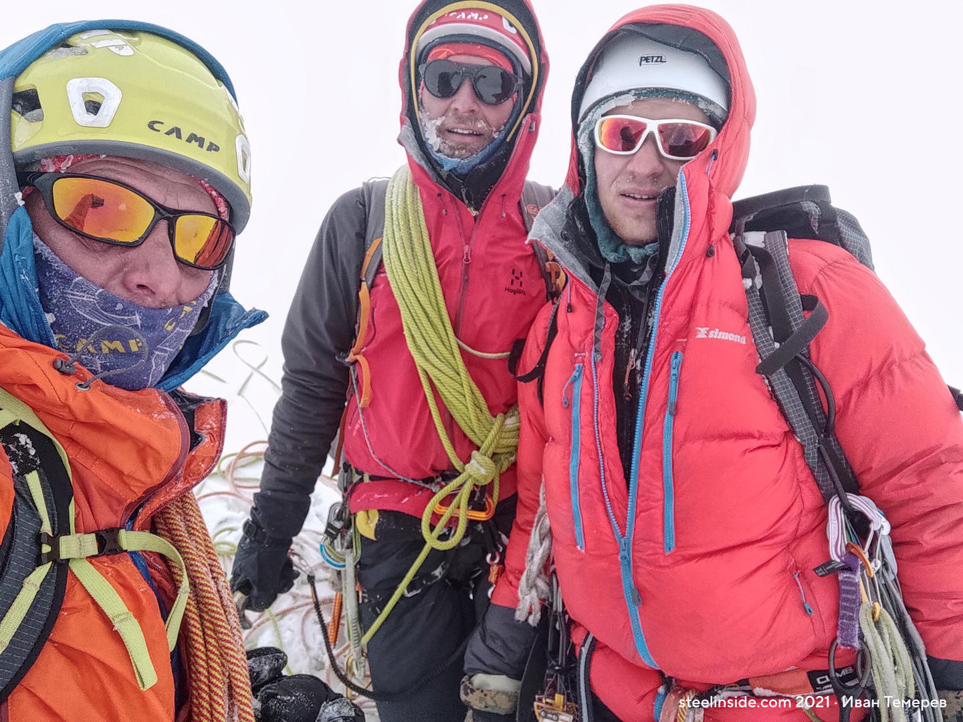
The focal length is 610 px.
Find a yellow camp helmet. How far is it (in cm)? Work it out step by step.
Location: (134, 111)
Opposite edges: (20, 76), (249, 148)
Size in pixels = √((249 − 20)² + (148 − 76)²) = 240 px
Real size ≈ 19.8 cm
Depth = focal length × real size ÷ size in pixels = 610 × 19.8 ÷ 240 = 50.3 cm
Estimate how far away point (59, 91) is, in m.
0.486
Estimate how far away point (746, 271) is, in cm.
62.6
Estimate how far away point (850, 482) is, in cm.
60.0
